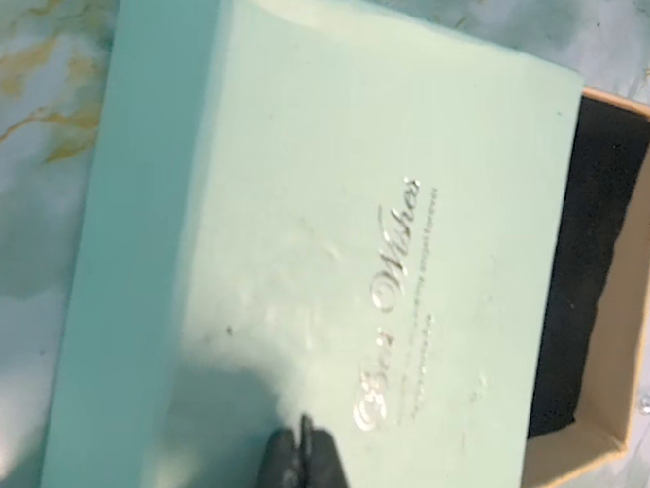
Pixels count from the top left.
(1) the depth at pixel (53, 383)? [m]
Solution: 0.115
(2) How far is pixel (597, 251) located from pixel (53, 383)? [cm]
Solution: 13.8
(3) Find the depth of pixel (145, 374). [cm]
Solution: 9.3
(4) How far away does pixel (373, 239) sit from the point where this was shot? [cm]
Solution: 11.0
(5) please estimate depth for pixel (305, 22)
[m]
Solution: 0.091
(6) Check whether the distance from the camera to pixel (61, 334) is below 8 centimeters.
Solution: no
